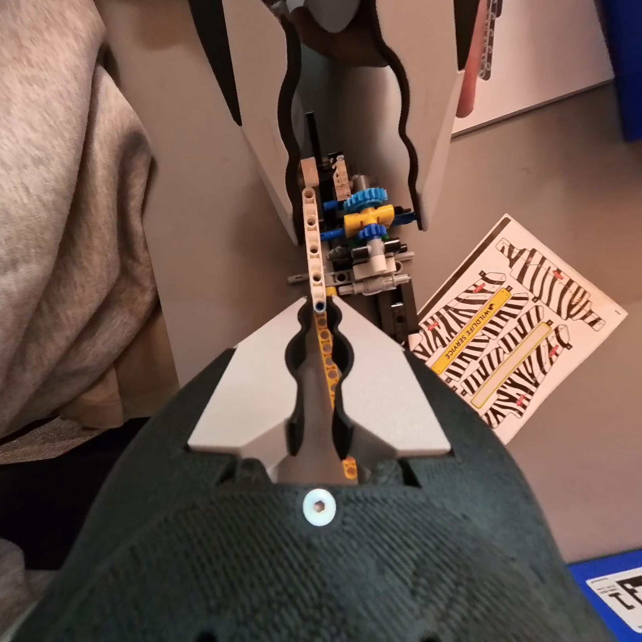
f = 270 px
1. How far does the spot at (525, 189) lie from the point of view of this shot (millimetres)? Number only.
182
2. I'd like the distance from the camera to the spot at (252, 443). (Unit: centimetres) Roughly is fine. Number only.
6
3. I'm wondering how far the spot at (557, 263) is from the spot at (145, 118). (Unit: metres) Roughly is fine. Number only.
0.30
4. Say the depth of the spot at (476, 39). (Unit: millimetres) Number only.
121
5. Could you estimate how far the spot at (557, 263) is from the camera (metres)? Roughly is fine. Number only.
0.18
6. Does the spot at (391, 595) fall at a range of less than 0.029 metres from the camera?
no
